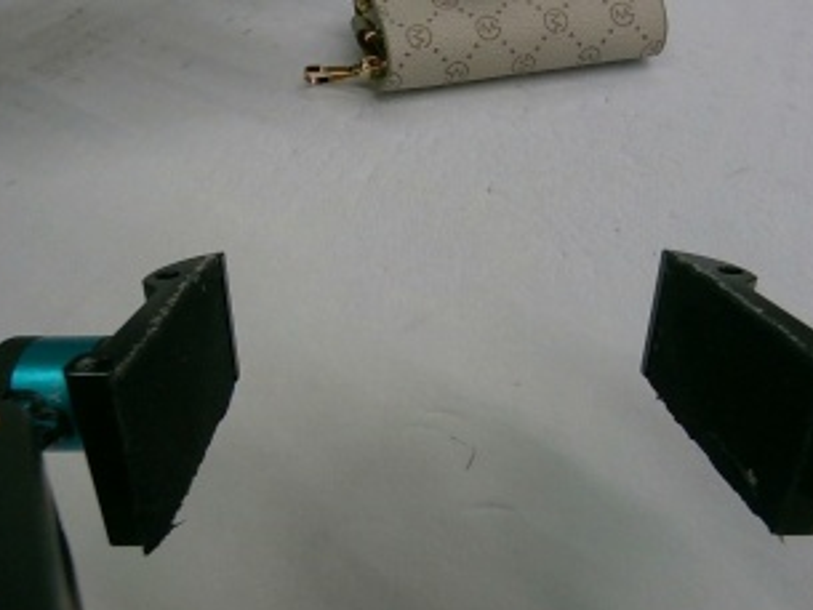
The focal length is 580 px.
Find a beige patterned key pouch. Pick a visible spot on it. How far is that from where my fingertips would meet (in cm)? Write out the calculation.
Where the fingertips would meet: pixel (439, 363), depth: about 11.2 cm
Beige patterned key pouch: pixel (435, 43), depth: about 19.3 cm
Forward = object depth - fingertip depth = 19.3 - 11.2 = 8.1 cm
Right of the fingertips: about 0.6 cm
Down from the fingertips: about -10.1 cm
Distance = sqrt(forward^2 + right^2 + down^2) = sqrt(8.1^2 + 0.6^2 + (-10.1)^2) = 13.0 cm
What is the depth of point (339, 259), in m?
0.161
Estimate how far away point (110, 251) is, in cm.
16.7
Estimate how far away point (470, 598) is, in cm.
10.8
